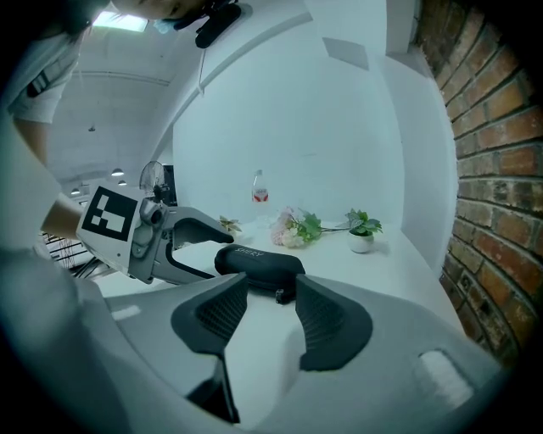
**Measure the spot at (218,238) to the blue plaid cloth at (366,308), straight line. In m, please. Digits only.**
Not visible.

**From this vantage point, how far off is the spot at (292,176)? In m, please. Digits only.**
0.651

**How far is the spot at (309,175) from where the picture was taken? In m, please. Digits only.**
0.602

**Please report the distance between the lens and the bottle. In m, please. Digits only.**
0.454

